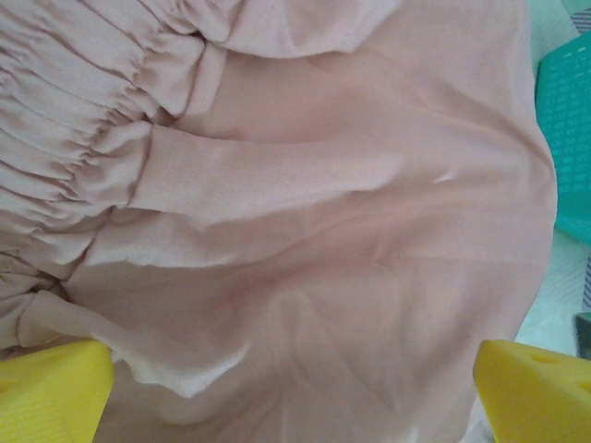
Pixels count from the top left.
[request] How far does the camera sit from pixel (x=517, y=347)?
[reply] 8.3cm
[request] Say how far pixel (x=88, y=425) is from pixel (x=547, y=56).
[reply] 55.2cm
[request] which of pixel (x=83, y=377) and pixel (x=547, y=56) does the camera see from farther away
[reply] pixel (x=547, y=56)
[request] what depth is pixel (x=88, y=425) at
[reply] 8.4cm
